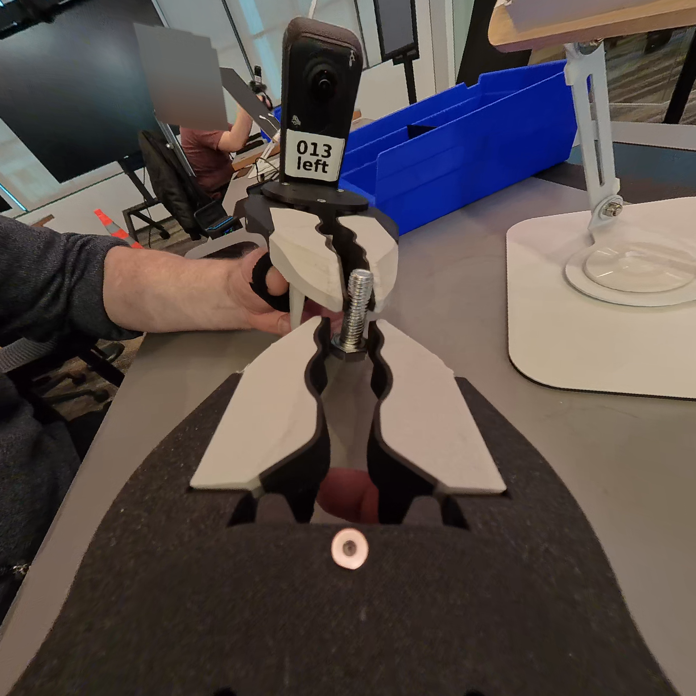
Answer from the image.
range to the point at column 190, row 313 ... 0.32 m.
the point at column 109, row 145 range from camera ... 2.82 m.
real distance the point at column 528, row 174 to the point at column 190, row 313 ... 0.46 m.
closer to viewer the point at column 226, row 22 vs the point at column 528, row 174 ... The point at column 528, row 174.
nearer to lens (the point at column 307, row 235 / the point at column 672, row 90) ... The point at column 307, row 235.
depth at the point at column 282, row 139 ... 0.19 m.
